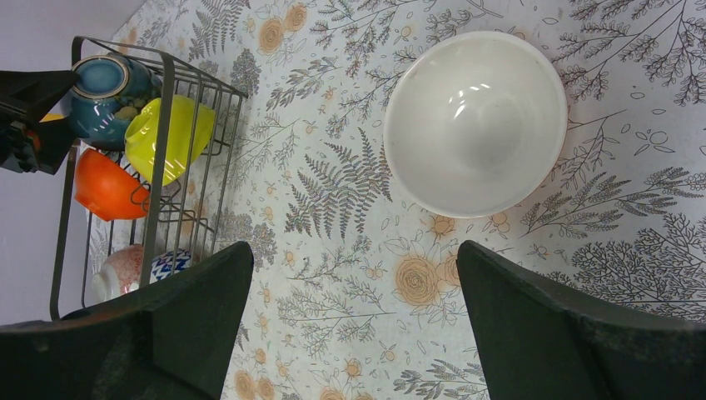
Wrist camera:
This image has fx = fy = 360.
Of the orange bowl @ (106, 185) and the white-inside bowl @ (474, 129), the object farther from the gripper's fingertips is the orange bowl.
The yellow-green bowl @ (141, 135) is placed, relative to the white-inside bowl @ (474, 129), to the left in this shot.
